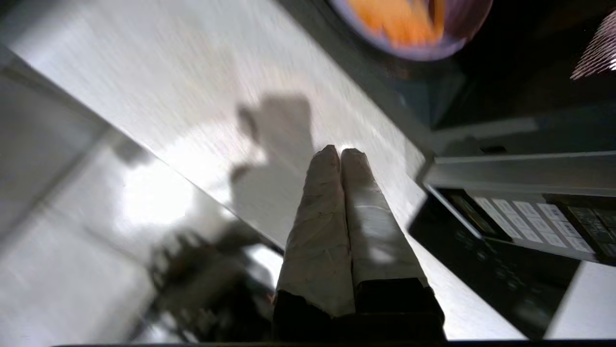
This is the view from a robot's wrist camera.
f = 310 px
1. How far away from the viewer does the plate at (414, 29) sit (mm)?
About 291 mm
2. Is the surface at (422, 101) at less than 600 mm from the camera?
Yes
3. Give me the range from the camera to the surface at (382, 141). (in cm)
About 37.2 cm
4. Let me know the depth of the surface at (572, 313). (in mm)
About 493 mm
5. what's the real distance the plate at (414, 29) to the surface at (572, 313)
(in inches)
About 20.4 in
